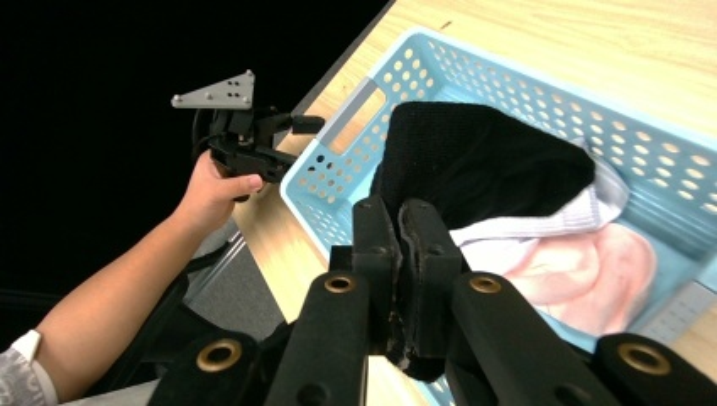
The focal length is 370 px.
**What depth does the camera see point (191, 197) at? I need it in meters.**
0.422

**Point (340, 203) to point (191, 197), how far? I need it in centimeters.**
17.1

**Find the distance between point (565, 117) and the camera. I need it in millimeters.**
268

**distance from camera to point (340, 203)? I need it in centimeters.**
42.1

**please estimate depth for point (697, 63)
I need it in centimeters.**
27.9

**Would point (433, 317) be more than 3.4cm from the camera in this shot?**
Yes

